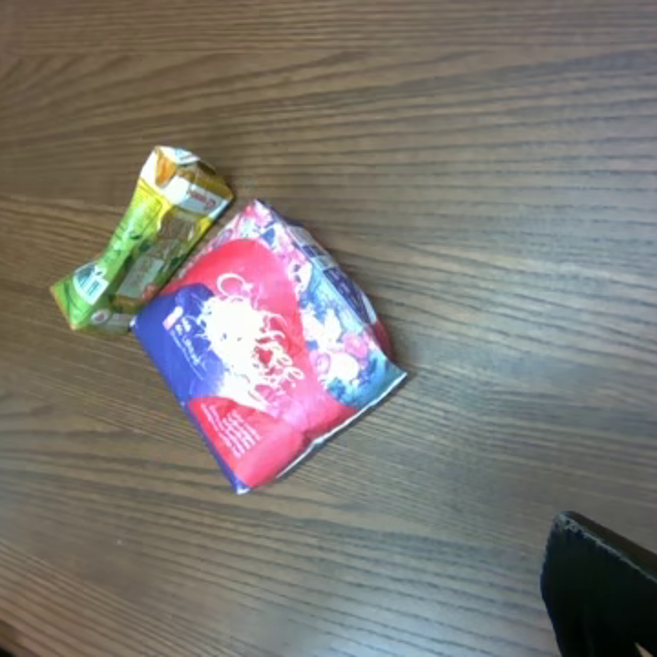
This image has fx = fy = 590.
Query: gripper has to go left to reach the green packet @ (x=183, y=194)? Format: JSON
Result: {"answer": true}
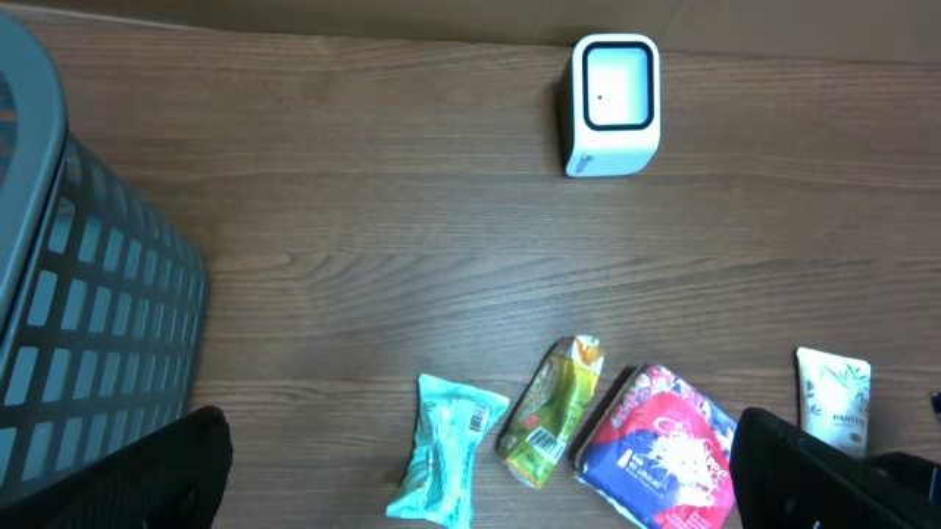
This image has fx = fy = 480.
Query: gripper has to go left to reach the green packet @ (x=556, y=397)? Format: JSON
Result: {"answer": false}
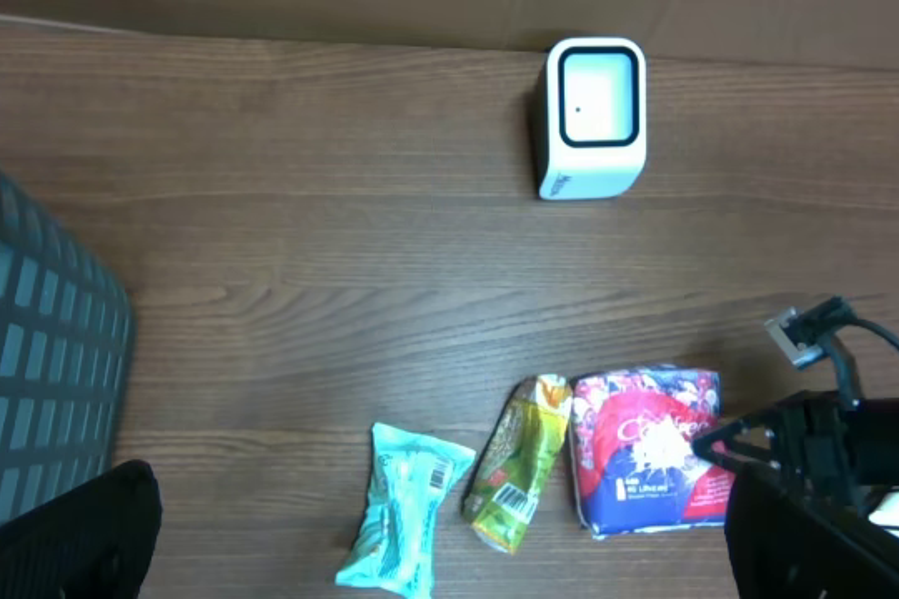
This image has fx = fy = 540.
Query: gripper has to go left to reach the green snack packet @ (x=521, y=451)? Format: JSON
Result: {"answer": false}
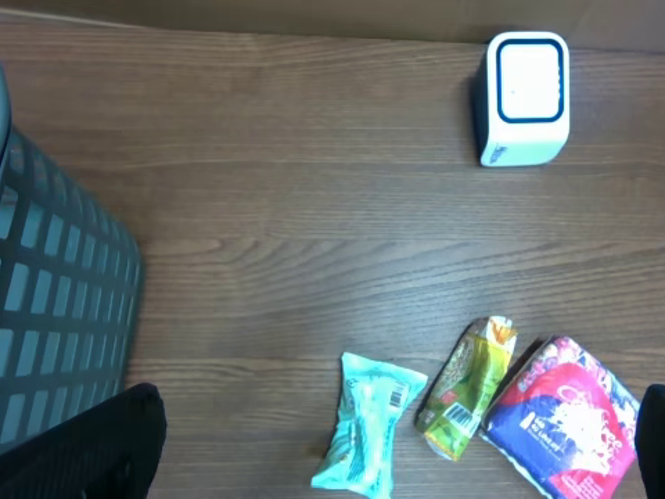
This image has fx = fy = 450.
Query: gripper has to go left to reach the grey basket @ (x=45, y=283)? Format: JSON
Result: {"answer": true}
